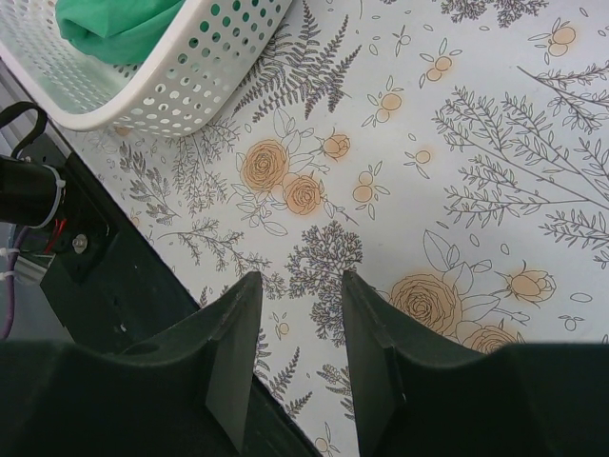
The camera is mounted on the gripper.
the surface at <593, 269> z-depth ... 7 in
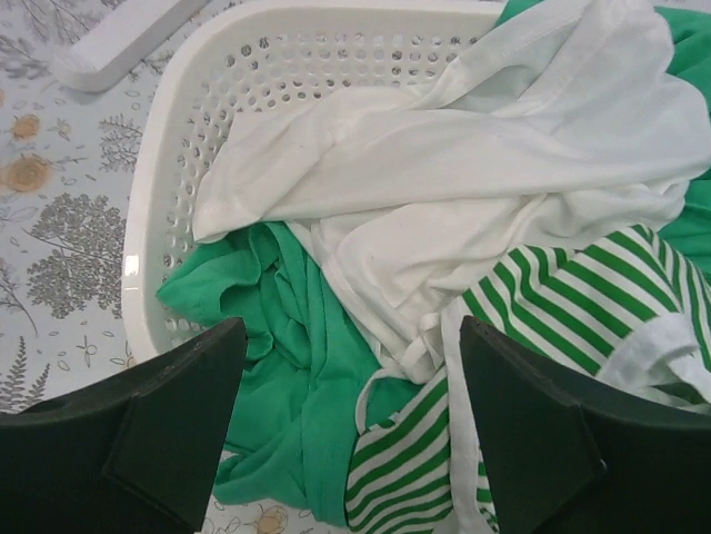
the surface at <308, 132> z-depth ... 10 in
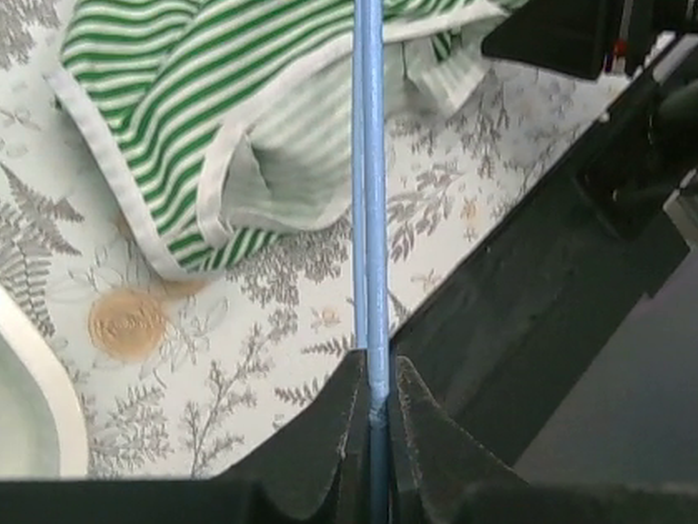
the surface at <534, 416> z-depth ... 18 in
